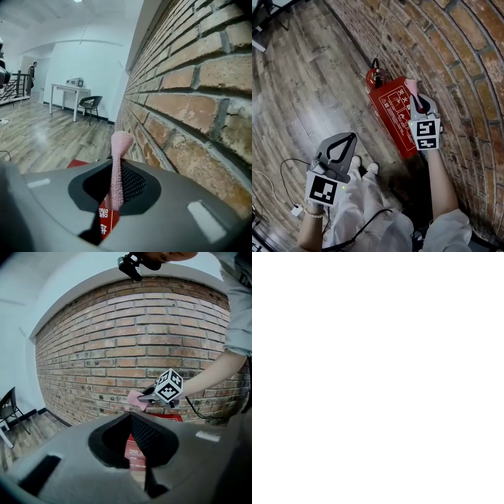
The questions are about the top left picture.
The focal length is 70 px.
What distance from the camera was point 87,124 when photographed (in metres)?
1.578

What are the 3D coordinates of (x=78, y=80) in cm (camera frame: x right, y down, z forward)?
(-105.4, -102.6, 131.3)

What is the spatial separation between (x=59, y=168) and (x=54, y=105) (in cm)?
230.0

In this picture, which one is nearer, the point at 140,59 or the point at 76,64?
the point at 140,59

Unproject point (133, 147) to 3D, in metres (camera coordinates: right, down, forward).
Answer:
(0.029, 0.081, 0.273)

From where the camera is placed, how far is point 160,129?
158 millimetres

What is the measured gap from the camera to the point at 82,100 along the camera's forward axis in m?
1.321

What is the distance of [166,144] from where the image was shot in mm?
128

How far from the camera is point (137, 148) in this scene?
0.794 feet

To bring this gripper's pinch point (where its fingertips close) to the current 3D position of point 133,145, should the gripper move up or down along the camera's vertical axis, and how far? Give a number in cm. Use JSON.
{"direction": "down", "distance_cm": 2.5}

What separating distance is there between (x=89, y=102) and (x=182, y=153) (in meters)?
2.208

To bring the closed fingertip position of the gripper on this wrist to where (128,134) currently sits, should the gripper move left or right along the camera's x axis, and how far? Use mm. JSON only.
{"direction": "right", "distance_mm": 25}

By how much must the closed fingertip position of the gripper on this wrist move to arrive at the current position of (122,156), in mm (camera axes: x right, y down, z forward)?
(15, -3, 1)

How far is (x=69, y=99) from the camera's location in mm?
1746

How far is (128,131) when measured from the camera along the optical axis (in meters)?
0.415

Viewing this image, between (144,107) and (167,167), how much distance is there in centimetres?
21.8

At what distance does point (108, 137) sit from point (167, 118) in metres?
1.347

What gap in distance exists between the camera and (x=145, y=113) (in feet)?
0.824

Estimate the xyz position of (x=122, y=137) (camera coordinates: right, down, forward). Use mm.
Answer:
(-6, 20, 125)

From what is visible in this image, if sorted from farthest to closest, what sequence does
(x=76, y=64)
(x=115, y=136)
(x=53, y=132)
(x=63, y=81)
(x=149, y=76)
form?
(x=63, y=81), (x=76, y=64), (x=53, y=132), (x=149, y=76), (x=115, y=136)

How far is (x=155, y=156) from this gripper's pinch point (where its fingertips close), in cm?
9.2

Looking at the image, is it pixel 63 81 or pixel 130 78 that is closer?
pixel 130 78

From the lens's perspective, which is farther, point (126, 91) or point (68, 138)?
point (126, 91)

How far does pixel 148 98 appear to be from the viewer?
0.858ft

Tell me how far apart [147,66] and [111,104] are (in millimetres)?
1658

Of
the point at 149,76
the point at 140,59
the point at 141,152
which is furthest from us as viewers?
the point at 140,59

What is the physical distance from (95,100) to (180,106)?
1.665m
